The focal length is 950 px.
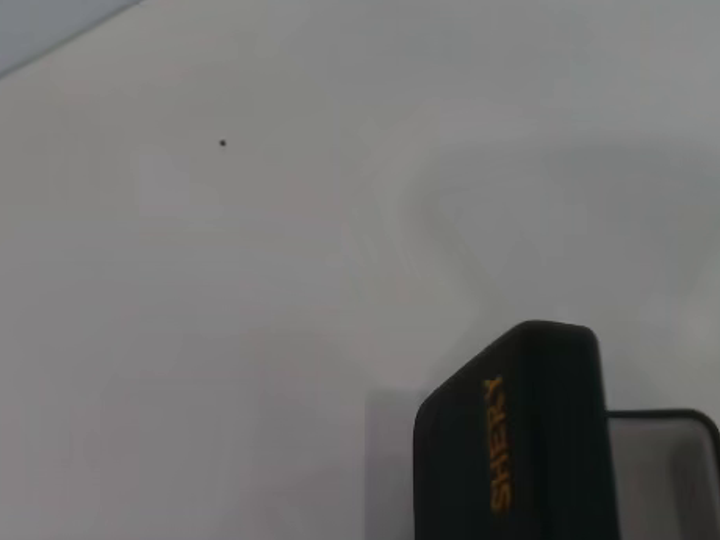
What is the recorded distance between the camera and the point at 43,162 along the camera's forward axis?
313 mm

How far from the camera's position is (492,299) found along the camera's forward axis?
0.973 feet

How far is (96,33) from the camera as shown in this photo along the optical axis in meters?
0.34

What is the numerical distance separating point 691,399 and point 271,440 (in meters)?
0.12

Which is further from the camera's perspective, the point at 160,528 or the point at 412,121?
the point at 412,121

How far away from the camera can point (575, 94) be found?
33.6cm

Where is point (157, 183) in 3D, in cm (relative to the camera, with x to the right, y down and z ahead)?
(-6.6, -2.8, 31.1)

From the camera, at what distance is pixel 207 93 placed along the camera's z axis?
0.33 meters

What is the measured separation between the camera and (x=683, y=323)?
11.63 inches

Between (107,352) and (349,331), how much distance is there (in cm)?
7.3

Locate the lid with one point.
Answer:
(522, 514)

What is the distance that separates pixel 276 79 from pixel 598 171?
4.50 inches

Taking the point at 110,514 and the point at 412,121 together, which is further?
the point at 412,121

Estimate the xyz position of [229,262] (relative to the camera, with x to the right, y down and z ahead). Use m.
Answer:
(-0.041, -0.002, 0.298)

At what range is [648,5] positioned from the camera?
0.36m

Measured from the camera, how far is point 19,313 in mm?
287
